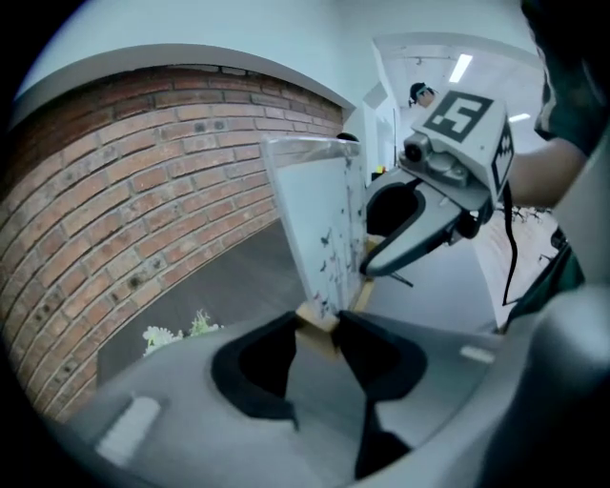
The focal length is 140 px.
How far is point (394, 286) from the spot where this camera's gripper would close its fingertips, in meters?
0.256

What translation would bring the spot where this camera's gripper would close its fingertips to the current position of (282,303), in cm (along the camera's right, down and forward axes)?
(-6.3, 7.8, 18.1)

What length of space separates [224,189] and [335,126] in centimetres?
100.5

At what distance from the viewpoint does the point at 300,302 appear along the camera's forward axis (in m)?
0.289

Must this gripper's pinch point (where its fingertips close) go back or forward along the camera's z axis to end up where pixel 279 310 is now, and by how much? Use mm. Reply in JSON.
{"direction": "forward", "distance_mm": 168}

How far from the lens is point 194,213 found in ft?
1.305

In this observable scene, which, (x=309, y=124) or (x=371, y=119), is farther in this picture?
(x=371, y=119)

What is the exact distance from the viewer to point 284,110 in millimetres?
561

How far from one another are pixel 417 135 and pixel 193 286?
575 millimetres

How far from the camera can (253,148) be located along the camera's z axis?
1.663 feet

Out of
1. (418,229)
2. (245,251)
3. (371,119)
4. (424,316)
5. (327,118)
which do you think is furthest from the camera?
(371,119)

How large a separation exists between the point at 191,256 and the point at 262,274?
277 millimetres

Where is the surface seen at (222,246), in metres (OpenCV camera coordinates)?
(-0.325, 0.017, 0.499)

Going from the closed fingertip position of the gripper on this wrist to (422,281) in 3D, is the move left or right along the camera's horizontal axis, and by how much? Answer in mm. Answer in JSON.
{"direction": "right", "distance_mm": 255}

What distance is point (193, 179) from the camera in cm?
36.8

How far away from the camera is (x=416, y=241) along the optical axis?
0.097 metres

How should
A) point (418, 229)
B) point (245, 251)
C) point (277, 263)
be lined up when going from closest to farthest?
point (418, 229)
point (277, 263)
point (245, 251)

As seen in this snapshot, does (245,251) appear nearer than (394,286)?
No

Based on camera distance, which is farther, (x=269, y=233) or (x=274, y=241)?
(x=269, y=233)

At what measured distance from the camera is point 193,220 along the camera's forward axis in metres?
0.400

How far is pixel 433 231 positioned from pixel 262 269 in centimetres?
39.0

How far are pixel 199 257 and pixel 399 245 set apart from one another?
564mm

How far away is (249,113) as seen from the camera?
44.1 centimetres

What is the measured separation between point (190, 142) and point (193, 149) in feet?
0.084

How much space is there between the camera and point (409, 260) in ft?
0.342

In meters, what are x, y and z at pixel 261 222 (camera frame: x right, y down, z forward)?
(-0.211, -0.088, 0.628)

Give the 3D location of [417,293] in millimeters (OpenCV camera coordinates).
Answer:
(234, 109, 256)
